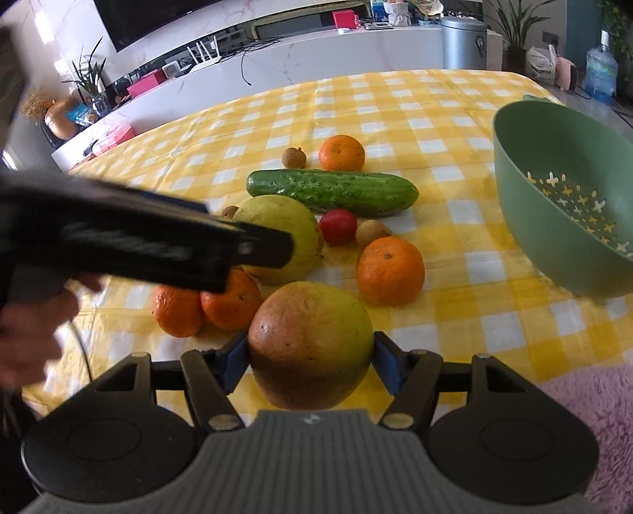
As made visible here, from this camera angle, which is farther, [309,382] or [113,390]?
[309,382]

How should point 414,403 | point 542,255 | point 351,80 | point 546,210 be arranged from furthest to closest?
1. point 351,80
2. point 542,255
3. point 546,210
4. point 414,403

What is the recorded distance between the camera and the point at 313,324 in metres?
0.107

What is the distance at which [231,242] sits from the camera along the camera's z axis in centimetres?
8.7

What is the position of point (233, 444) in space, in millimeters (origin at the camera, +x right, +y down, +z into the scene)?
(-15, 34, 48)

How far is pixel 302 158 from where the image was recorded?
305 millimetres

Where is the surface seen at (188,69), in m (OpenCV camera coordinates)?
(-0.780, -1.229, 1.443)

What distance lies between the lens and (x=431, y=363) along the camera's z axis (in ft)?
0.276

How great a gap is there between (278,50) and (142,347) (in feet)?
5.446

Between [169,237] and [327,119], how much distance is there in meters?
0.362

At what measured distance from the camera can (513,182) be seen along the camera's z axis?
151mm

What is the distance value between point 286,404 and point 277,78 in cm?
175.5

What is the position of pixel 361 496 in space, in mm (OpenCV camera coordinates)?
(8, 37, 36)

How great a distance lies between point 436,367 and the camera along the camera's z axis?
82mm

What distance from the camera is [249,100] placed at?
0.496 meters

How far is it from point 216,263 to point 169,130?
22.68 inches

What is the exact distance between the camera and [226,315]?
190mm

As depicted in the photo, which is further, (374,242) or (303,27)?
(303,27)

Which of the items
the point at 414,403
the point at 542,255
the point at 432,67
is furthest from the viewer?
the point at 432,67

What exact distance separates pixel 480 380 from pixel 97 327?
12.66 inches

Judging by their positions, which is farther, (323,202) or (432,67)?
(432,67)

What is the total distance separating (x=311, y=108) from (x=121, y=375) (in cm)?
44.1

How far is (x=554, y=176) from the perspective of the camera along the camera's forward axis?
22.4 centimetres
